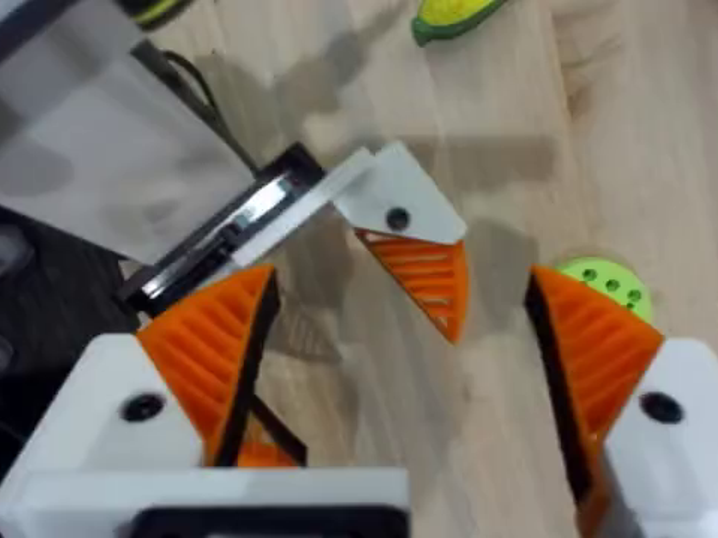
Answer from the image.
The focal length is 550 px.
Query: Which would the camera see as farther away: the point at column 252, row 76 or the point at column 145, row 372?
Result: the point at column 252, row 76
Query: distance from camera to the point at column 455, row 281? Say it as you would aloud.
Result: ten inches
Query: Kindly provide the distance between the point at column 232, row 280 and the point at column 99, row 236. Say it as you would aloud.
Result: two inches
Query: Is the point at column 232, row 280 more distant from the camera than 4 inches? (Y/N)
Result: Y
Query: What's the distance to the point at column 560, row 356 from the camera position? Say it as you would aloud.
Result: five inches
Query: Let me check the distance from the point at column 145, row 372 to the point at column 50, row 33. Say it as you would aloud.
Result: three inches
